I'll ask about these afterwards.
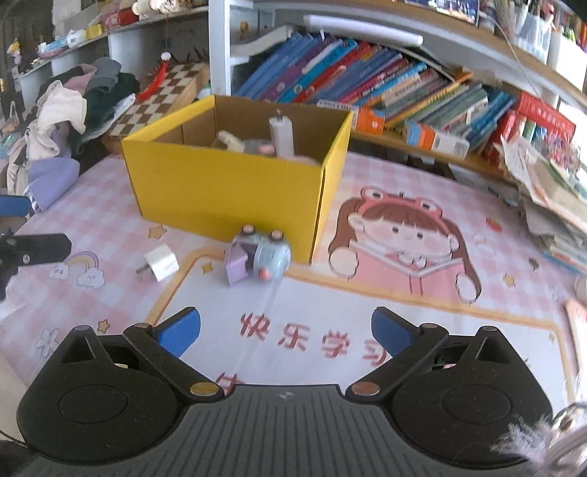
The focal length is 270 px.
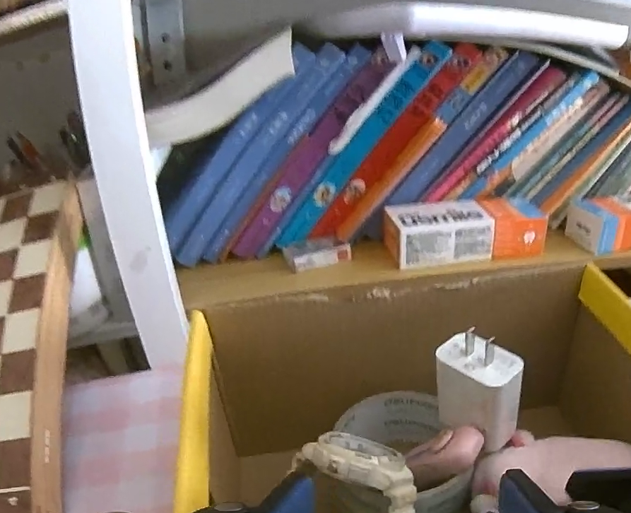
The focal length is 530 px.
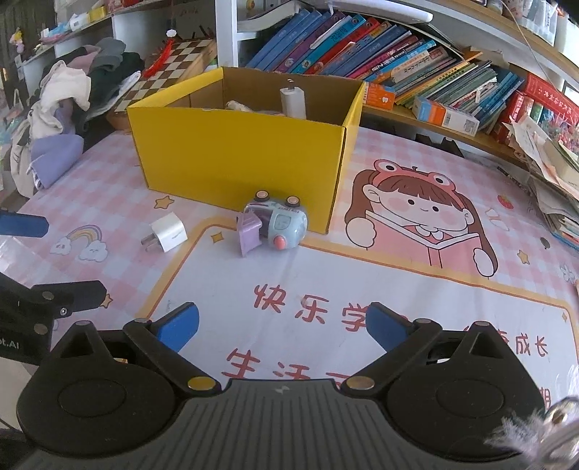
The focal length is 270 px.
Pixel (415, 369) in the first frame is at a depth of 6.1cm.
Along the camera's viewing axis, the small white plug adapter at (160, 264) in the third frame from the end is 25.7cm out.
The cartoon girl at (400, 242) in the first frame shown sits 33.5cm from the camera.
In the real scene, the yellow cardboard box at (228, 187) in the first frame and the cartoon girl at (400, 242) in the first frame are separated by 22.6cm, point to point.
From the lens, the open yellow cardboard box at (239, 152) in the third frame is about 23.8cm away.
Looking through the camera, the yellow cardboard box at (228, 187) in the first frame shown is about 25.9cm away.
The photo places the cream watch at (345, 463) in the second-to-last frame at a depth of 22.6cm.
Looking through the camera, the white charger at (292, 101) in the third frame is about 32.5cm away.
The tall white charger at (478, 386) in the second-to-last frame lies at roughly 24.3cm from the camera.
